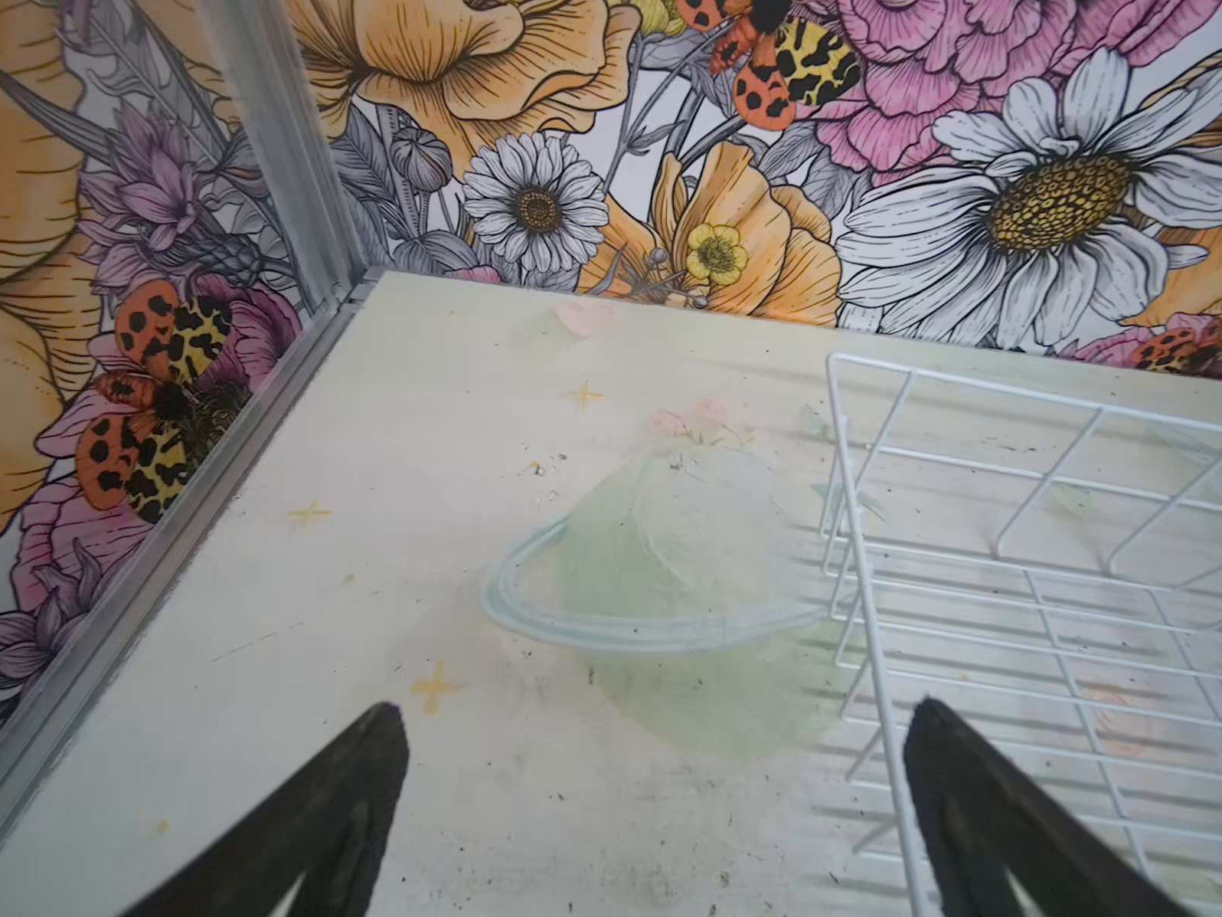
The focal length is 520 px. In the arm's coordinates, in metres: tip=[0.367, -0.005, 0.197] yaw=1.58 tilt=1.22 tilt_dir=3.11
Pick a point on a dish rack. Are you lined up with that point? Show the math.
Dish rack: at (1022, 612)
Going straight down, the gripper lands at: (608, 869)
Error right in the image ≈ 0.259 m
Error up in the image ≈ 0.121 m
Image right, in the arm's axes = (cos(yaw), sin(yaw)) = (cos(1.58), sin(1.58)) = (-0.009, 1.000)
Image up, in the arm's axes = (-sin(yaw), cos(yaw)) = (-1.000, -0.009)
Move = error right × image right + error up × image up = 0.259 × (-0.009, 1.000) + 0.121 × (-1.000, -0.009) = (-0.123, 0.258) m
Target = tip + move = (0.367, -0.005) + (-0.123, 0.258) = (0.244, 0.253) m
Distance to move = √((-0.123)² + 0.258²) = 0.286 m
Lined up (within 0.02 m)? 0.286 ≥ 0.02, so no
